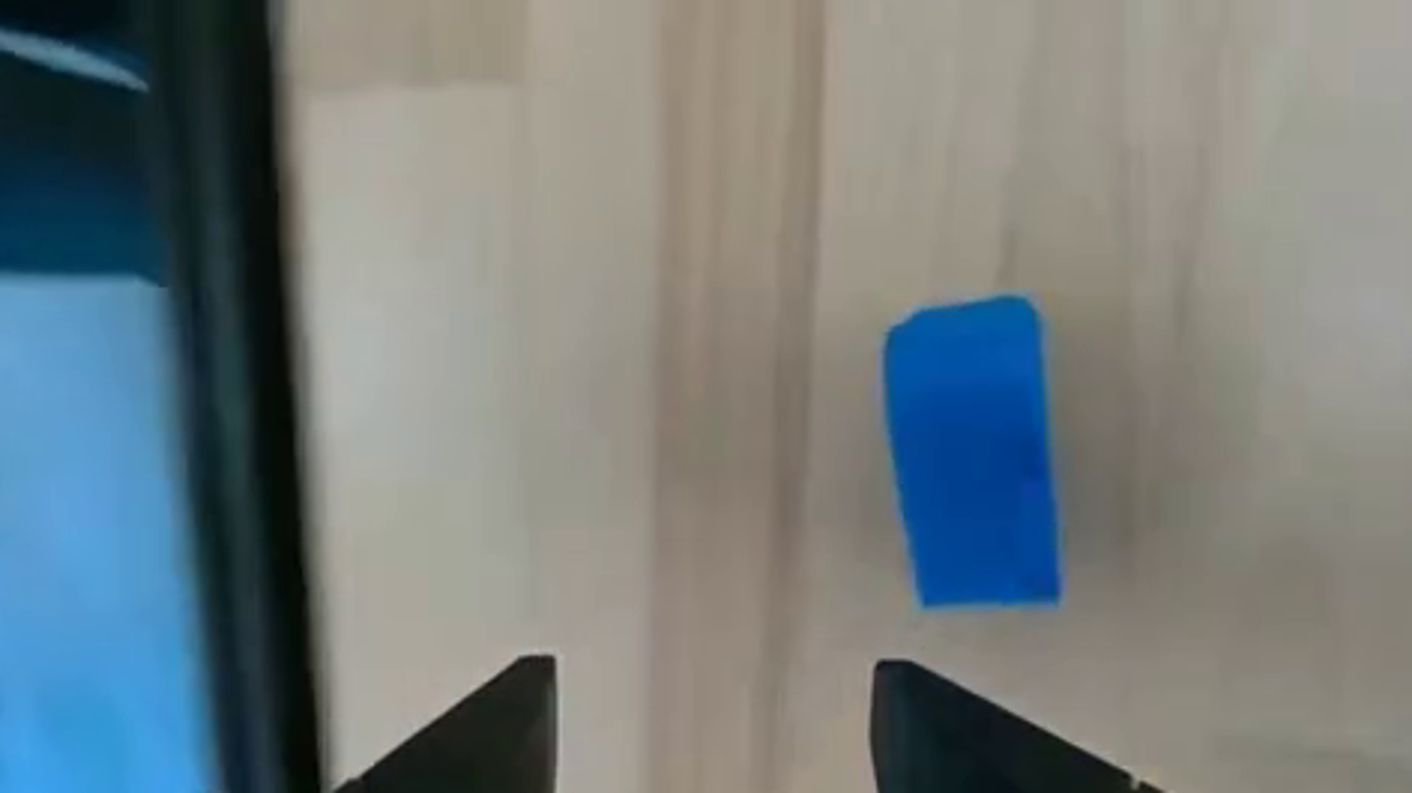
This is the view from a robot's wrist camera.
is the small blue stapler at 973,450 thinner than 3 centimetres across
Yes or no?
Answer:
Yes
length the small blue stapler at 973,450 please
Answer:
About 4.0 centimetres
